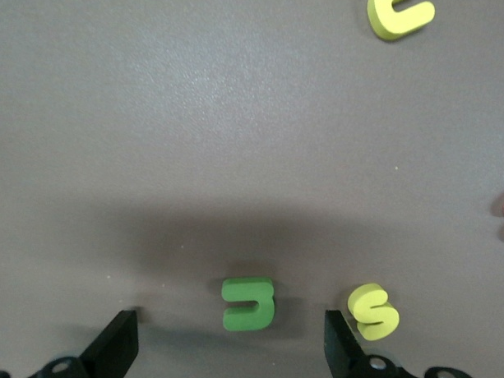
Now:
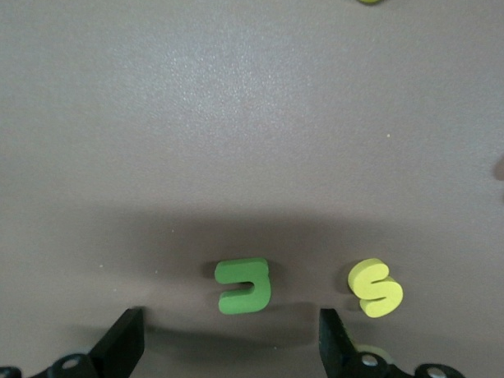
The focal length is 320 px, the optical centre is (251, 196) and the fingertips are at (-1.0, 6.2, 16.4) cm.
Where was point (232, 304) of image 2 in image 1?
[236, 321]
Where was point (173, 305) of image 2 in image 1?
[171, 306]
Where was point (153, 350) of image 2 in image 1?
[149, 348]
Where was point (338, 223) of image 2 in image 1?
[341, 235]
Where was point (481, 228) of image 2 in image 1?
[475, 261]
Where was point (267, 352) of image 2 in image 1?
[267, 366]
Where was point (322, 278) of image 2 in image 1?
[324, 299]
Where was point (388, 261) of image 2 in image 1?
[387, 287]
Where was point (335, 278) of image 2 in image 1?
[336, 299]
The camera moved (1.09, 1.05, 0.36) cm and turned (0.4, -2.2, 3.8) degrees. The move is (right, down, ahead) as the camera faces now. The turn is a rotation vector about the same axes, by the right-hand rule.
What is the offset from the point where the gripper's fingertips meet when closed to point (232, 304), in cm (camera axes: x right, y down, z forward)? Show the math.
Match in image 1: (236, 321)
Lens distortion: small
Without the rotation = (236, 321) rotated by (-0.4, 2.2, -3.8) degrees = (257, 324)
Disparity in x = 257 - 232 = 25 px
Pixels from centre = 257 - 251 = 6 px
Depth = (focal length * move right - pixels from centre * move ahead) / disparity = (320 * 1.09 - 6 * 0.36) / 25 = (348.8 - 2.16) / 25 = 346.64 / 25 = 13.9 cm
Right of the camera = (x - centre x) * depth / focal length = (232 - 251) * 13.9 / 320 = -0.8 cm
Down from the camera = (y - centre y) * depth / focal length = (304 - 196) * 13.9 / 320 = 4.7 cm
From the fingertips = (right, down, depth) - fingertips = (-0.8, 4.7, 13.9) - (-1.0, 6.2, 16.4) = (0.2, -1.5, -2.5) cm
Would the fingertips close on that exact spot? maybe
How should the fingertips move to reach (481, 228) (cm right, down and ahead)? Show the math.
Match in image 1: (475, 261)
Lens distortion: small
Without the rotation = (475, 261) rotated by (-0.4, 2.2, -3.8) degrees = (498, 249)
Disparity in y = 249 - 228 = 21 px
Pixels from centre = 249 - 196 = 53 px
Depth = (focal length * move down - pixels from centre * move ahead) / disparity = (320 * 1.05 - 53 * 0.36) / 21 = (336 - 19.08) / 21 = 316.92 / 21 = 15.1 cm
Right of the camera = (x - centre x) * depth / focal length = (481 - 251) * 15.1 / 320 = 10.9 cm
Down from the camera = (y - centre y) * depth / focal length = (228 - 196) * 15.1 / 320 = 1.5 cm
From the fingertips = (right, down, depth) - fingertips = (10.9, 1.5, 15.1) - (-1.0, 6.2, 16.4) = (11.9, -4.7, -1.3) cm
Would the fingertips close on that exact spot? no
